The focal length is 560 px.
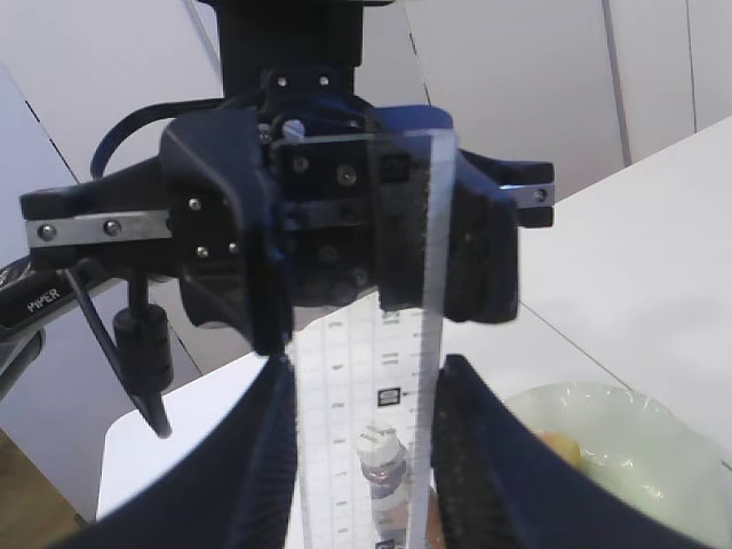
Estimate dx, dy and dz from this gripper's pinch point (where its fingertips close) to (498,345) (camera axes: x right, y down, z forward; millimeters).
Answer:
(167, 93, 595)

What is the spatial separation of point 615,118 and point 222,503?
149.0cm

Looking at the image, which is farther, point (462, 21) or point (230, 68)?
point (462, 21)

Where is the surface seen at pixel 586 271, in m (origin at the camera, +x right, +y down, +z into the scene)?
(0.303, 0.025, 0.783)

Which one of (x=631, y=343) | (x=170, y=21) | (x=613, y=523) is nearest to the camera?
(x=613, y=523)

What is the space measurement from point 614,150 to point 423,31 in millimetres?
592

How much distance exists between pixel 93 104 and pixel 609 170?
3.951ft

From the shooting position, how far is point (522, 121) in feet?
4.380

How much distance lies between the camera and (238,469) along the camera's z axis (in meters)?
0.076

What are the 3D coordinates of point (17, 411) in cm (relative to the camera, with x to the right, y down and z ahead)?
(-84.5, 38.1, 136.5)

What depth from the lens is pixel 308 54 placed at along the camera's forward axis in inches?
8.07

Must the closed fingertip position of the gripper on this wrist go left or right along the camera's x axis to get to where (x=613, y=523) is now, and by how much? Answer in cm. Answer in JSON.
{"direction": "right", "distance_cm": 2.9}

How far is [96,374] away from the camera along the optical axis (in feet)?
4.469

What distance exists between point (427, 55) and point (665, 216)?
61.8 centimetres

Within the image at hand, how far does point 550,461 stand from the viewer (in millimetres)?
78

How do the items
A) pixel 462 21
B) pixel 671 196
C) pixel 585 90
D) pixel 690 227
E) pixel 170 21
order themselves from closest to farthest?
1. pixel 690 227
2. pixel 671 196
3. pixel 170 21
4. pixel 462 21
5. pixel 585 90

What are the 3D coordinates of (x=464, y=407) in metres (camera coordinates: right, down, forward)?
(0.016, 0.026, 0.093)

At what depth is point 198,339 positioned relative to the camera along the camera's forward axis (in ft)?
4.536

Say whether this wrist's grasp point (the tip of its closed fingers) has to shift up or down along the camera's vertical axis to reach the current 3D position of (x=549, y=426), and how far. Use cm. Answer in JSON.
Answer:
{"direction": "down", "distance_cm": 14.3}

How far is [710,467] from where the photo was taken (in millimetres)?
448

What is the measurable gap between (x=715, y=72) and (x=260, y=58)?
3.770ft

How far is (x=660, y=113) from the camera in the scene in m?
1.268

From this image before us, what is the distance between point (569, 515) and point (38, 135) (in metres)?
1.249

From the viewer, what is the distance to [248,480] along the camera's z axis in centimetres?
7.4

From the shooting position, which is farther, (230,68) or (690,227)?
(690,227)

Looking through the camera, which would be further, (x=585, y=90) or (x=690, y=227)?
(x=585, y=90)

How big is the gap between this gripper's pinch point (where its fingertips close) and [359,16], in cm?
14.3
